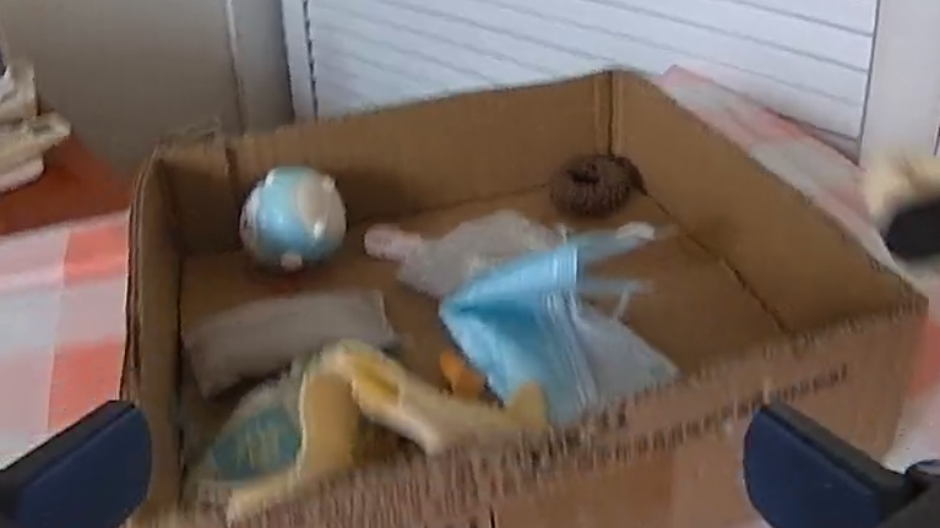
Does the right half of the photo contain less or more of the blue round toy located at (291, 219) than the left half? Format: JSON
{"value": "less"}
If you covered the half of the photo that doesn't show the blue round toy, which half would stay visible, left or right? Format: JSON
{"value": "left"}
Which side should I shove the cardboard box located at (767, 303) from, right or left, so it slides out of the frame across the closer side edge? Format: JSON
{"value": "left"}
